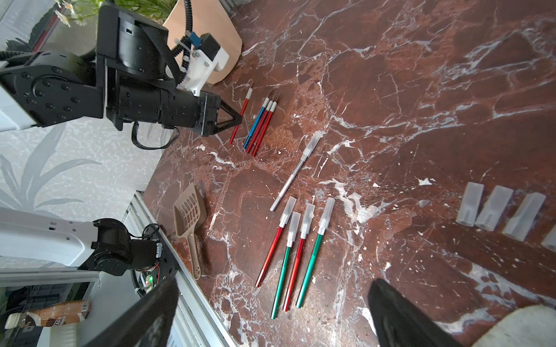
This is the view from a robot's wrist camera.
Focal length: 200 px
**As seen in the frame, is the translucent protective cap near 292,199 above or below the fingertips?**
Above.

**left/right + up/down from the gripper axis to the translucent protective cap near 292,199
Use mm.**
Right by 31 mm, then down by 84 mm.

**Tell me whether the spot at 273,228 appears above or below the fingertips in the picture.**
Above.

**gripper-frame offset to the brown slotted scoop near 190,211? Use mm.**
Left by 198 mm, then down by 196 mm, then forward by 319 mm.

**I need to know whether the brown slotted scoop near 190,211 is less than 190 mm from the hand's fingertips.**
No.

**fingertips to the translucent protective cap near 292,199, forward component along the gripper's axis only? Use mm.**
199 mm.

